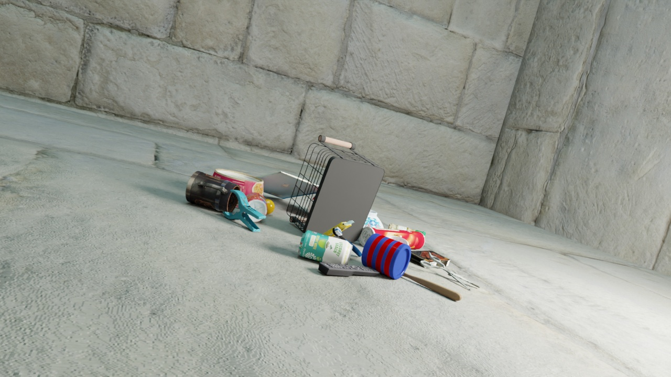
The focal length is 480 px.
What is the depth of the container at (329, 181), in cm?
119.9
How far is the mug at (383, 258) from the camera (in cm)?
101.0
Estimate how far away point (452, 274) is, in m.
1.117
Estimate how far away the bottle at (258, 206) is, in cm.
120.9
